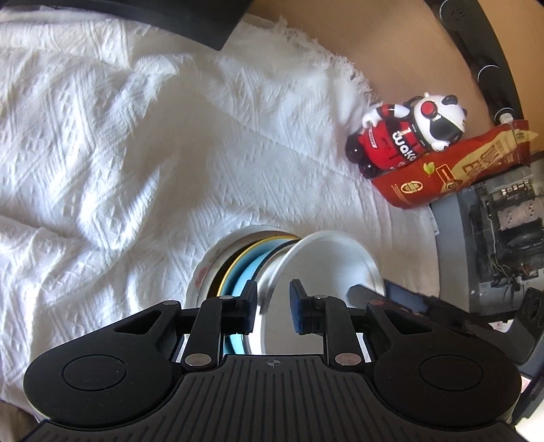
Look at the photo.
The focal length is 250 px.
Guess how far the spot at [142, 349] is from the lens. I'd say 5.9 centimeters.
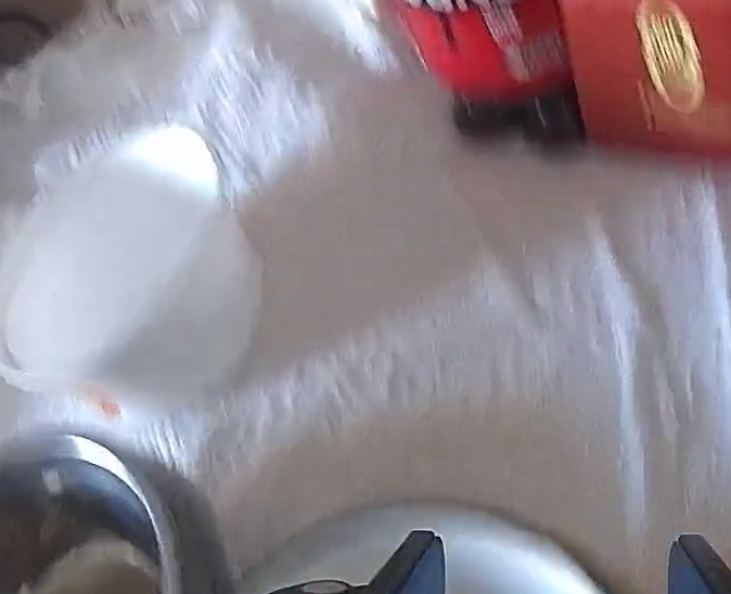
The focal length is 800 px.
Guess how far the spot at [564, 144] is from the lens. I'd say 41.3 centimeters.
